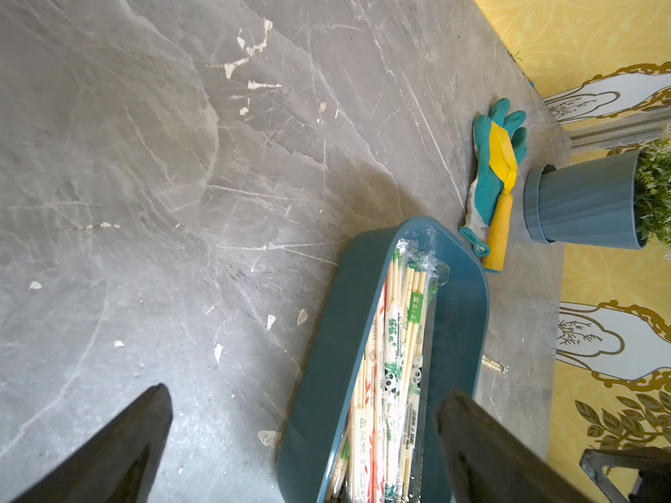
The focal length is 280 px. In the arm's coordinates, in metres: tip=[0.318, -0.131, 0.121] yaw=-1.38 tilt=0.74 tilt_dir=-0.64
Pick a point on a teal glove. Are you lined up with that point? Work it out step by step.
Teal glove: pixel (487, 185)
Spot straight below the gripper: (203, 327)
Offset right in the image: about 0.371 m
Offset up in the image: about 0.126 m
Image right, in the arm's axes = (cos(yaw), sin(yaw)) = (cos(-1.38), sin(-1.38)) = (0.190, -0.982)
Image up, in the arm's axes = (-sin(yaw), cos(yaw)) = (0.982, 0.190)
Move = offset right * image right + offset up * image up = 0.371 * (0.190, -0.982) + 0.126 * (0.982, 0.190) = (0.194, -0.340) m
Target = tip + move = (0.318, -0.131) + (0.194, -0.340) = (0.512, -0.471) m
Distance to move = sqrt(0.194^2 + (-0.340)^2) = 0.391 m
Lined up (within 0.02 m)? 0.391 >= 0.02, so no
